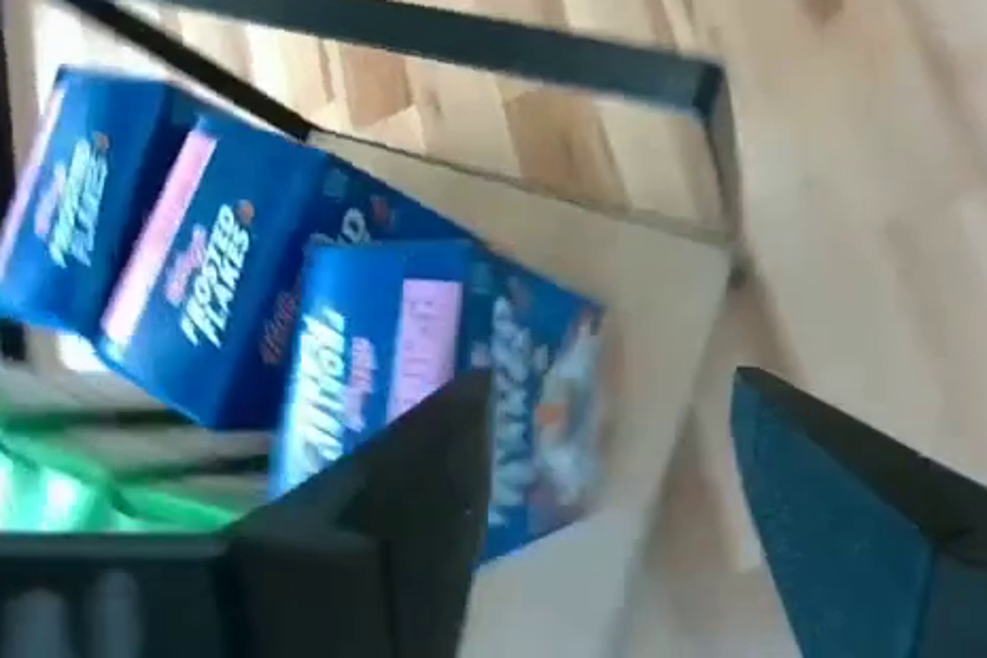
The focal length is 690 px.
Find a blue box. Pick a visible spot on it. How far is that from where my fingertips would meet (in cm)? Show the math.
Where the fingertips would meet: pixel (624, 403), depth ≈ 11.0 cm
Blue box: pixel (262, 198), depth ≈ 15.5 cm
Forward = object depth - fingertip depth = 15.5 - 11.0 = 4.5 cm
Right of the fingertips ≈ -7.8 cm
Down from the fingertips ≈ -3.8 cm
Distance = sqrt(forward^2 + right^2 + down^2) = sqrt(4.5^2 + (-7.8)^2 + (-3.8)^2) = 9.8 cm
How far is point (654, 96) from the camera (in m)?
0.118
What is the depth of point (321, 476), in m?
0.069
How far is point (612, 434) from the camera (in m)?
0.248
